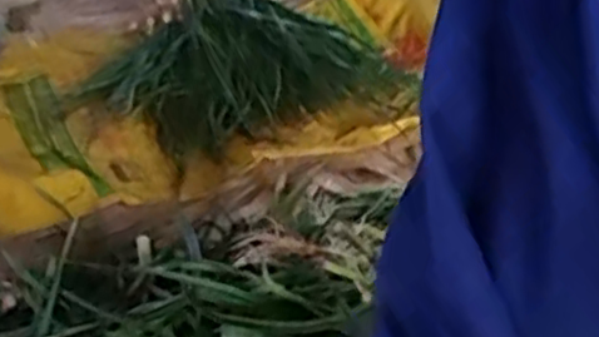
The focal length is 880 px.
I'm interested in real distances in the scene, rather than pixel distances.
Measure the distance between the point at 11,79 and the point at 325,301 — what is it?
2.624 feet

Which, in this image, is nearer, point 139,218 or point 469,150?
point 469,150

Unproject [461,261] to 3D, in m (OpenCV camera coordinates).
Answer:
(0.058, 0.033, 0.312)

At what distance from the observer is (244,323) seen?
65.9 centimetres

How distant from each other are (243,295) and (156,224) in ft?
1.335

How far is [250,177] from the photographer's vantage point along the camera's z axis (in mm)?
1136

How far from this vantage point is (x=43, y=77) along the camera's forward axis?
1.348 m

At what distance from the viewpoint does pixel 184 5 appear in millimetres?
1557

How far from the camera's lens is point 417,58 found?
148.4cm

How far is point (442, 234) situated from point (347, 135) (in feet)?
3.031

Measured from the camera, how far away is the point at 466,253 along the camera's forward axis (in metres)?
0.310

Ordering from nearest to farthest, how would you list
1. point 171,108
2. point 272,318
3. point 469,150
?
point 469,150 < point 272,318 < point 171,108

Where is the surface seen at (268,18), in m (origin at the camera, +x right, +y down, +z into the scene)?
(-0.049, -0.237, 1.387)

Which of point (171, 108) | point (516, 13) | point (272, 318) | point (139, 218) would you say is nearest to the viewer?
point (516, 13)

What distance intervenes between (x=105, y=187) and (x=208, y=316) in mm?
446

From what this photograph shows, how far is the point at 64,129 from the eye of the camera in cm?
119.4

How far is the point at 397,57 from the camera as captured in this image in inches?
59.93

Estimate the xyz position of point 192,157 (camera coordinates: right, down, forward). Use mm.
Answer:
(-143, -15, 1168)

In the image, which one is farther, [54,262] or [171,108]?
[171,108]

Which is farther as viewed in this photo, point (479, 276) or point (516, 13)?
point (479, 276)

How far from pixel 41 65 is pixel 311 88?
44.0cm

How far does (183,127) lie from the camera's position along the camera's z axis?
1.263 meters

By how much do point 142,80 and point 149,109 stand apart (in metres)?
0.072
